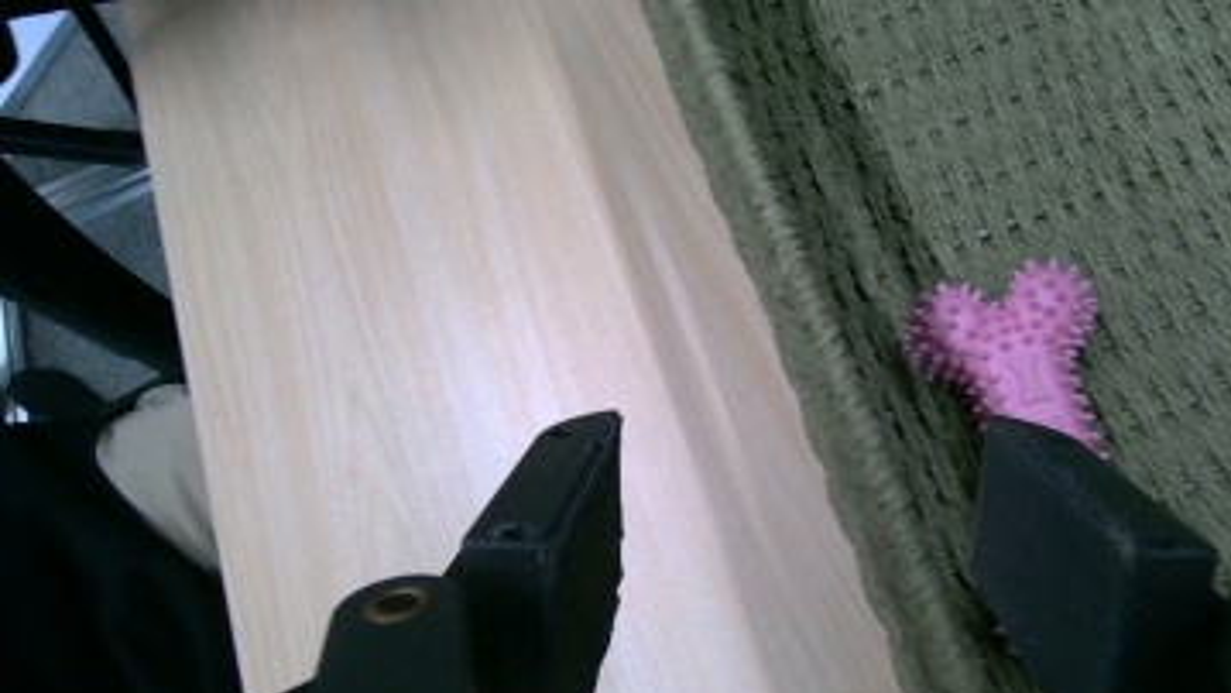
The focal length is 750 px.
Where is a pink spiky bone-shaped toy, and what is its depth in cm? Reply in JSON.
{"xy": [992, 348], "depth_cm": 22.1}
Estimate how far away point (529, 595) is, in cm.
7.0
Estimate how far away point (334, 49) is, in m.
0.34
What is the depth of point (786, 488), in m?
0.26
